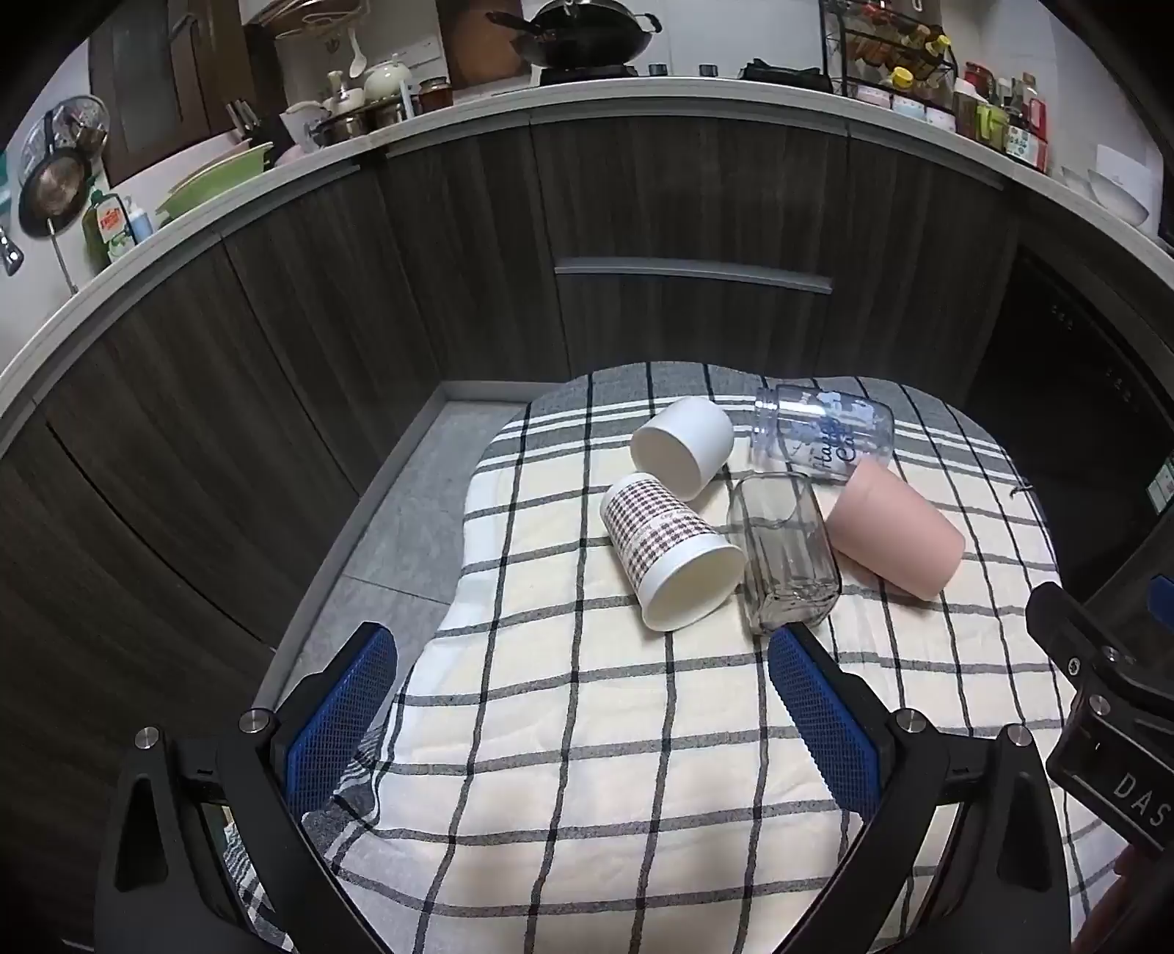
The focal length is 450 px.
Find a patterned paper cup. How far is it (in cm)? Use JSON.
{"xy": [682, 568], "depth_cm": 24.6}
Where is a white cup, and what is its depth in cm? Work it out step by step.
Pixel: (687, 442)
Edges: (654, 417), (718, 470)
Size in the image = sqrt((718 - 654)^2 + (470 - 417)^2) = 83 px
Actual size ≈ 6.3 cm
Depth = focal length * actual size / size in the image = 450 * 6.3 / 83 = 34.2 cm
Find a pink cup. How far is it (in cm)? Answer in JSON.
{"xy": [882, 525], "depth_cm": 25.9}
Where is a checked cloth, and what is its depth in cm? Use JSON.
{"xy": [572, 776], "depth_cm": 23.2}
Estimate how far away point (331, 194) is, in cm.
65.7
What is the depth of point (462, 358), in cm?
115.5
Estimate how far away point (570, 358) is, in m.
1.077
